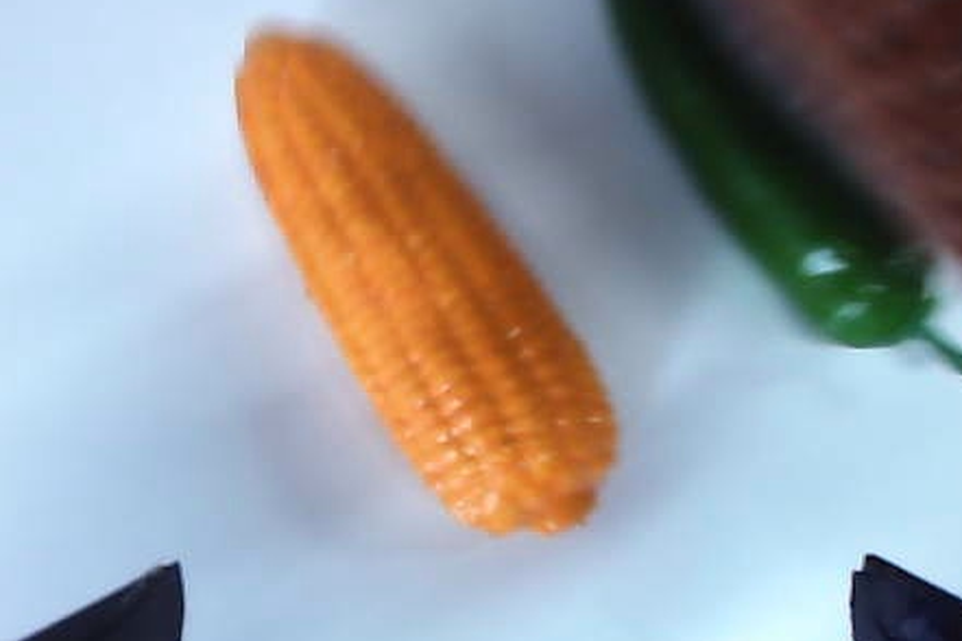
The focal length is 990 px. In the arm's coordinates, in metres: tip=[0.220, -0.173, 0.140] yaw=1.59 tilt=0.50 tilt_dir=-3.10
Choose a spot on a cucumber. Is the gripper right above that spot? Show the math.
Cucumber: at (744, 166)
Where the gripper would land: (531, 567)
Offset right in the image ≈ 0.052 m
Offset up in the image ≈ 0.094 m
Image right, in the arm's axes = (cos(yaw), sin(yaw)) = (cos(1.59), sin(1.59)) = (-0.019, 1.000)
Image up, in the arm's axes = (-sin(yaw), cos(yaw)) = (-1.000, -0.019)
Move = offset right * image right + offset up * image up = 0.052 * (-0.019, 1.000) + 0.094 * (-1.000, -0.019) = (-0.095, 0.050) m
Target = tip + move = (0.220, -0.173) + (-0.095, 0.050) = (0.125, -0.123) m
Length of the move = sqrt((-0.095)^2 + 0.050^2) = 0.107 m
Lined up (within 0.02 m)? 0.107 >= 0.02, so no
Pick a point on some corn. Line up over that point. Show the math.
Corn: at (424, 282)
Where the gripper would land: (531, 567)
Offset right in the image ≈ -0.021 m
Offset up in the image ≈ 0.060 m
Image right, in the arm's axes = (cos(yaw), sin(yaw)) = (cos(1.59), sin(1.59)) = (-0.019, 1.000)
Image up, in the arm's axes = (-sin(yaw), cos(yaw)) = (-1.000, -0.019)
Move = offset right * image right + offset up * image up = -0.021 * (-0.019, 1.000) + 0.060 * (-1.000, -0.019) = (-0.060, -0.022) m
Target = tip + move = (0.220, -0.173) + (-0.060, -0.022) = (0.160, -0.195) m
Length of the move = sqrt((-0.060)^2 + (-0.022)^2) = 0.064 m
Already lined up (within 0.02 m)? 0.064 >= 0.02, so no
